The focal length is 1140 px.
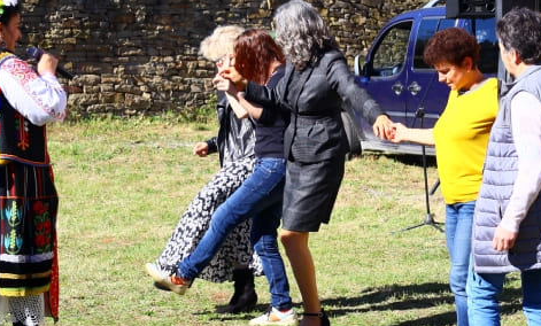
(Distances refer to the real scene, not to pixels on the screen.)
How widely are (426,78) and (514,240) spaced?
9082mm

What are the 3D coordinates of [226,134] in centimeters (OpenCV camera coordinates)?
(-26, -17, 692)

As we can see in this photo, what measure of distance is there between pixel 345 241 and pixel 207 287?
6.93 ft

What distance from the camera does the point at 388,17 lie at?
66.5ft

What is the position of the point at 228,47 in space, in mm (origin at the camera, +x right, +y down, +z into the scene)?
(-242, -658, 6501)

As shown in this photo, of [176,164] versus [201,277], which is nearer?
[201,277]

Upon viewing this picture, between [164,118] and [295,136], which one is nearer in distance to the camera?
[295,136]

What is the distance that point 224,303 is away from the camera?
7.54m

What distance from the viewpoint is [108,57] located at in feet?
59.8

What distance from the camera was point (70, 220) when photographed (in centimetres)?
1096

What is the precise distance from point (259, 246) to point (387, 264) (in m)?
2.33

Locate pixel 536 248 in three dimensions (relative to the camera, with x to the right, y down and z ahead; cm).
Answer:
(107, 34, 461)

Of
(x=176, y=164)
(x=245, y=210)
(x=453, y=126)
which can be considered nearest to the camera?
(x=453, y=126)

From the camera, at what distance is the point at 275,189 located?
20.9 feet

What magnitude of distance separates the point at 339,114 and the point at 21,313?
6.44 feet

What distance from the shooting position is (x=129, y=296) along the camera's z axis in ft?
25.4

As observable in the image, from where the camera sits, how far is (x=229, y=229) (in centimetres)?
643

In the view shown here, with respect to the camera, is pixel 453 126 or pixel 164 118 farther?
pixel 164 118

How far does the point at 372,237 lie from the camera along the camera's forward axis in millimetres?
9990

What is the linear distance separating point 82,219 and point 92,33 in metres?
7.53

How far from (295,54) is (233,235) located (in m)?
1.51

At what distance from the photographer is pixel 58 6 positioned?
17.7 meters

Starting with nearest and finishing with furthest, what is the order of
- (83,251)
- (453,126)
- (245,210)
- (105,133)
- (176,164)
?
(453,126), (245,210), (83,251), (176,164), (105,133)
